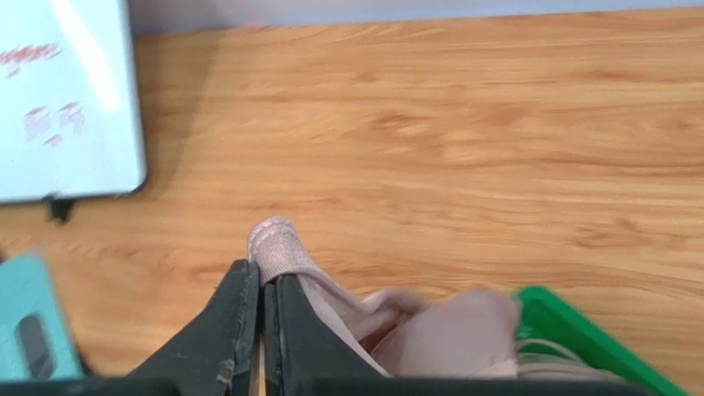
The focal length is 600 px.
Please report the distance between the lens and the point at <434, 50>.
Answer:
715 millimeters
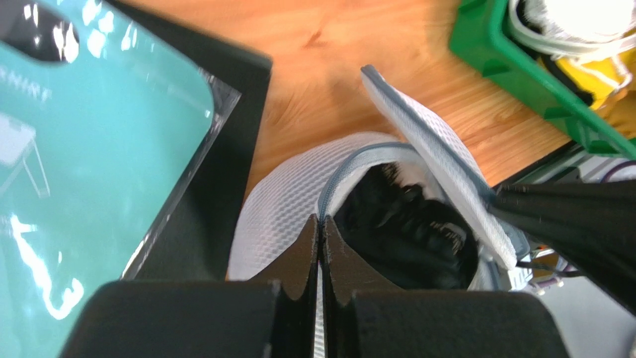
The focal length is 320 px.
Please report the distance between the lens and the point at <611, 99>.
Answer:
362 millimeters
